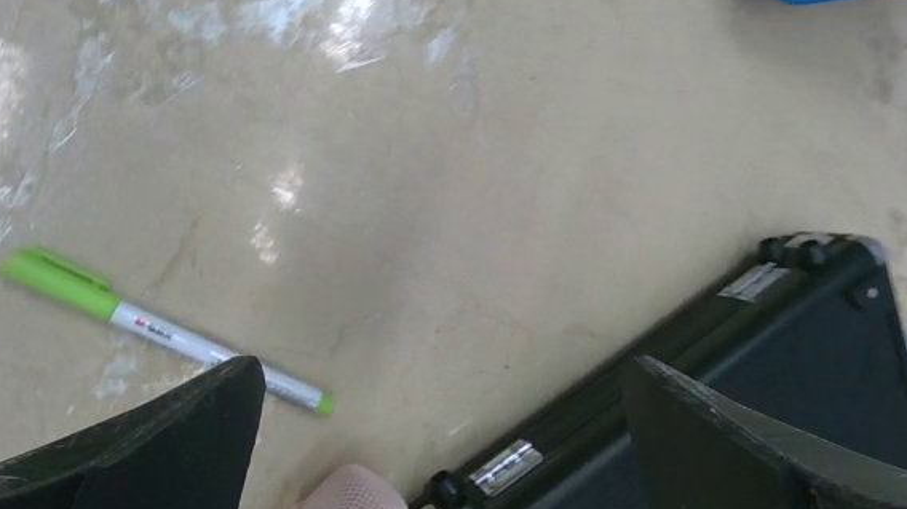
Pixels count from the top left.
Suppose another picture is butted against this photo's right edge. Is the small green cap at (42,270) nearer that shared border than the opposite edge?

no

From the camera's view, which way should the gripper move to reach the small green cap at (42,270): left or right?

left

